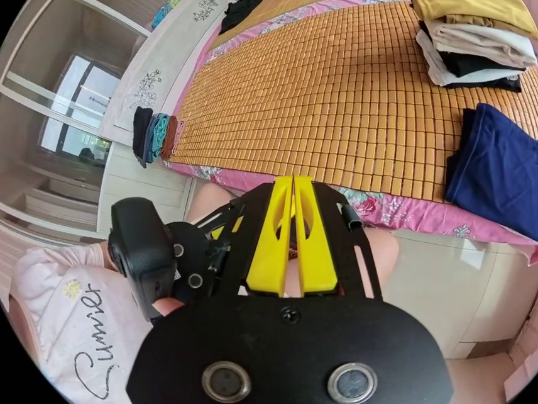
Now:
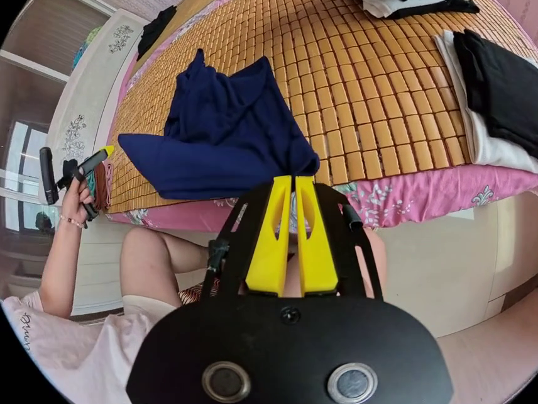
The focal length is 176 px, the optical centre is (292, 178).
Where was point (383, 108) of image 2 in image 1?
[414, 154]
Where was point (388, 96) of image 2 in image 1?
[420, 148]
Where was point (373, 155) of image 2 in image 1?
[398, 181]
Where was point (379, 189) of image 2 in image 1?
[396, 201]
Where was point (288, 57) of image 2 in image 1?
[365, 96]
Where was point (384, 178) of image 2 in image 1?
[400, 196]
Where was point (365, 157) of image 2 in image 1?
[394, 180]
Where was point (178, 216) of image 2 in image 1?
[253, 181]
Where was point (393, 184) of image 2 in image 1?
[404, 201]
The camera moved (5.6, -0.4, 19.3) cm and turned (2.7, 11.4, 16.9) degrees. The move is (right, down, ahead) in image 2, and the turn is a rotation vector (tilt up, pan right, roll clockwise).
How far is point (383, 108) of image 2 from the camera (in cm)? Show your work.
Same point in image 1: (414, 154)
Lens distortion: too large to triangulate
Depth ~ 25.4 cm
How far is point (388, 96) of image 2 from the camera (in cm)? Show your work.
Same point in image 1: (420, 148)
Lens distortion: too large to triangulate
Depth ~ 25.1 cm
